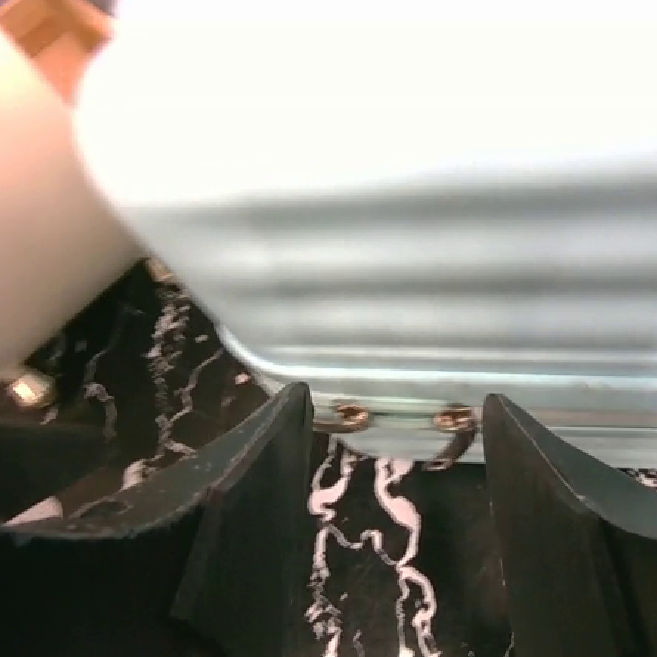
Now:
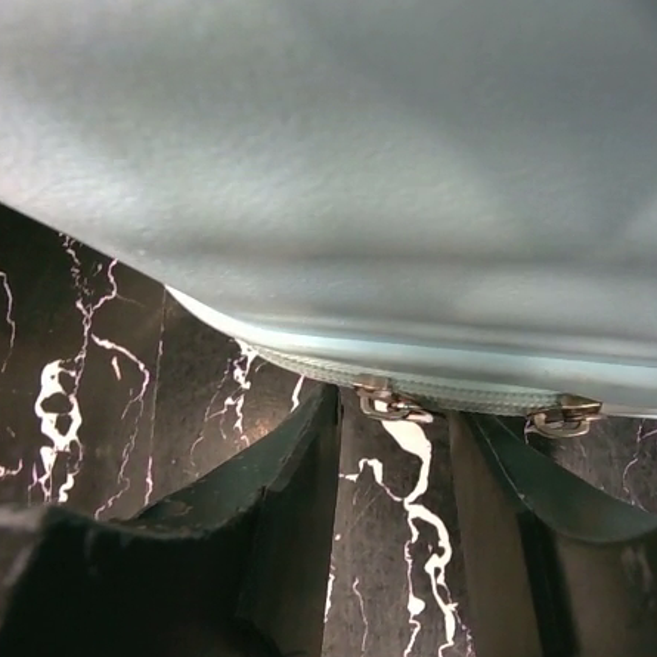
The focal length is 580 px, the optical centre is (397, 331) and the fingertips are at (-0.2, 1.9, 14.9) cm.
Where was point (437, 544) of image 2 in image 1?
[424, 600]
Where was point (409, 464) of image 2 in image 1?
[401, 534]
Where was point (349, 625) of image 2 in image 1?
out of view
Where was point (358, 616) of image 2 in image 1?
out of view
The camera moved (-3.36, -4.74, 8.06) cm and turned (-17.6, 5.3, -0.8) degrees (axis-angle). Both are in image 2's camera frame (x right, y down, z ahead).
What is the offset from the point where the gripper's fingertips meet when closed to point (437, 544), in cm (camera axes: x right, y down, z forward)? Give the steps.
Match in image 1: (424, 600)
Lens distortion: small
With the camera's turn undone = (424, 600) rotated by (17.6, -5.3, 0.8) degrees = (368, 405)
Parallax in y = 405 - 544 = -139 px
Pixels from centre = 405 - 331 = 74 px
Depth = (focal length × move down - pixels from centre × move ahead) / parallax = (580 × (-4.74) - 74 × 8.06) / (-139) = (-2749.2 - 596.44) / (-139) = -3345.64 / (-139) = 24.1 cm
Right of the camera = (x - centre x) × depth / focal length = (437 - 397) × 24.1 / 580 = 1.7 cm
Down from the camera = (y - centre y) × depth / focal length = (544 - 331) × 24.1 / 580 = 8.9 cm
From the fingertips = (right, down, depth) - fingertips = (1.7, 8.9, 24.1) - (-0.2, 1.9, 14.9) = (1.9, 7.0, 9.2) cm
Would the fingertips close on that exact spot? no
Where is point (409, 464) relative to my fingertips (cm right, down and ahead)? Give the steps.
Match in image 1: (401, 534)
Lens distortion: small
With the camera's turn undone = (401, 534) rotated by (17.6, -5.3, 0.8) degrees = (347, 348)
Parallax in y = 348 - 464 = -116 px
Pixels from centre = 348 - 331 = 17 px
Depth = (focal length × move down - pixels from centre × move ahead) / parallax = (580 × (-4.74) - 17 × 8.06) / (-116) = (-2749.2 - 137.02) / (-116) = -2886.22 / (-116) = 24.9 cm
Right of the camera = (x - centre x) × depth / focal length = (409 - 397) × 24.9 / 580 = 0.5 cm
Down from the camera = (y - centre y) × depth / focal length = (464 - 331) × 24.9 / 580 = 5.7 cm
From the fingertips = (right, down, depth) - fingertips = (0.5, 5.7, 24.9) - (-0.2, 1.9, 14.9) = (0.7, 3.8, 10.0) cm
Would the fingertips close on that exact spot? no
